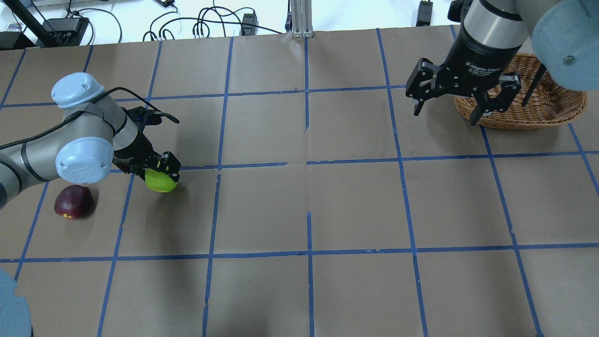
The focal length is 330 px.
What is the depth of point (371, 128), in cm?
91.7
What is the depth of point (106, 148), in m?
0.536
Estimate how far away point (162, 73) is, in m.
1.041
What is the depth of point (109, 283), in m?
0.780
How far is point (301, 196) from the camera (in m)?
0.844
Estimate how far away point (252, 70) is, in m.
1.029
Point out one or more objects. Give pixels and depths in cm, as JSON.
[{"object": "aluminium frame post", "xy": [301, 10], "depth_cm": 97.1}]
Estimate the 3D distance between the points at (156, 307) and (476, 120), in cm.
76.5
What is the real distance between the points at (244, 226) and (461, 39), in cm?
62.0
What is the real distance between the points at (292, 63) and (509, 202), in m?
0.721
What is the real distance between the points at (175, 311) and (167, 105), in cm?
58.4
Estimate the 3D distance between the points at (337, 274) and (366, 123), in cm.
42.1
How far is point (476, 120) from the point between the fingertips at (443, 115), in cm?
5.0
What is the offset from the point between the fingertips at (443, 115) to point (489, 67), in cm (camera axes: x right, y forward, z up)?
-0.6, -14.5, 3.6
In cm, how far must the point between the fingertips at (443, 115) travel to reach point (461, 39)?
16.3
